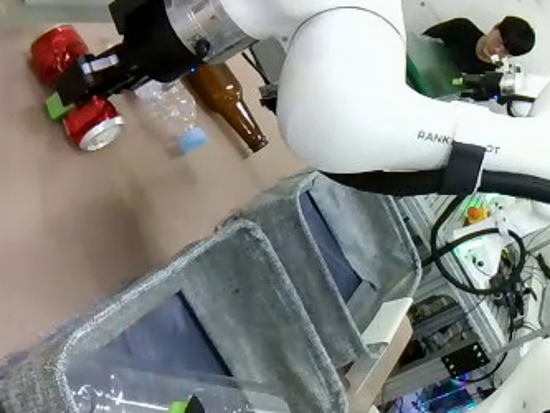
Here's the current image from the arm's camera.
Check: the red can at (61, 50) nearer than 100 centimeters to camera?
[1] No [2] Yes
[2] Yes

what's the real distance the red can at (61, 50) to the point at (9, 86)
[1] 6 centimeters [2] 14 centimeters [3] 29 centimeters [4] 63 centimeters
[1] 6 centimeters

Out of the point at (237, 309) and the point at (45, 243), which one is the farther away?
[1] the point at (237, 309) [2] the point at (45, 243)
[1] the point at (237, 309)

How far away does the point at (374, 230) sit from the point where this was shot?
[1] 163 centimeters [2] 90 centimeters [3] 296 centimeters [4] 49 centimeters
[2] 90 centimeters

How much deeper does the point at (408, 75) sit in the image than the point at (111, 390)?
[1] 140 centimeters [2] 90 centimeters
[1] 140 centimeters

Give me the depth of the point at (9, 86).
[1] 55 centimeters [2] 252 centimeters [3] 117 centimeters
[1] 55 centimeters

